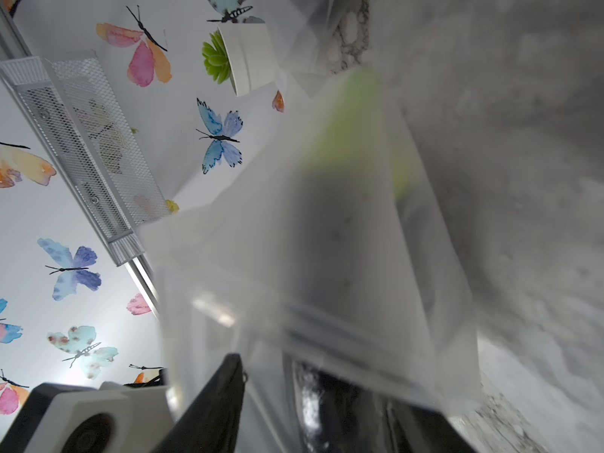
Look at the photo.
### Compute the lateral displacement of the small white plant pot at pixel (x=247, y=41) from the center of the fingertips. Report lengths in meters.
Left 0.082 m

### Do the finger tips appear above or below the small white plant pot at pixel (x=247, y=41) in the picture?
Below

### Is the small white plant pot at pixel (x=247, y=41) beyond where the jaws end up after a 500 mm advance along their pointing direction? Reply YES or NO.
NO

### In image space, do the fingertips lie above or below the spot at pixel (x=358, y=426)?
Above

